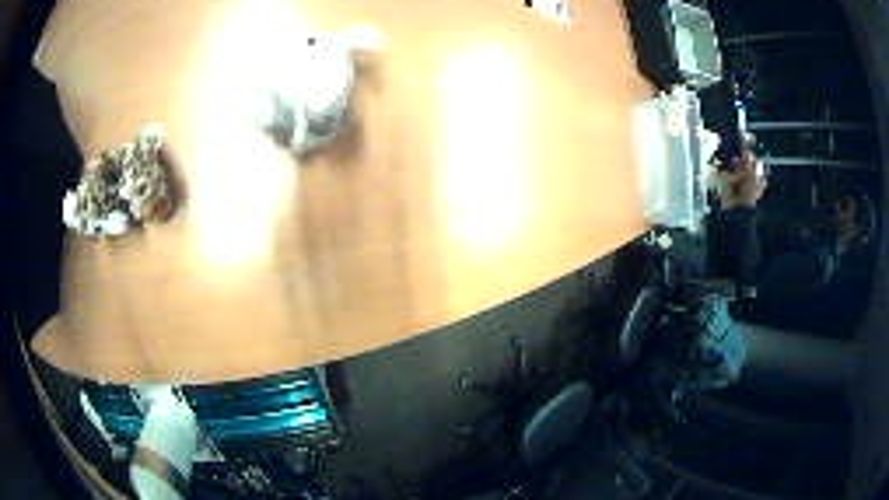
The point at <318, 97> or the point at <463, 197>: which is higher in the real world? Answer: It's the point at <318, 97>.
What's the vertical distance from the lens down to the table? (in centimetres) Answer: It's 35.8 cm up.
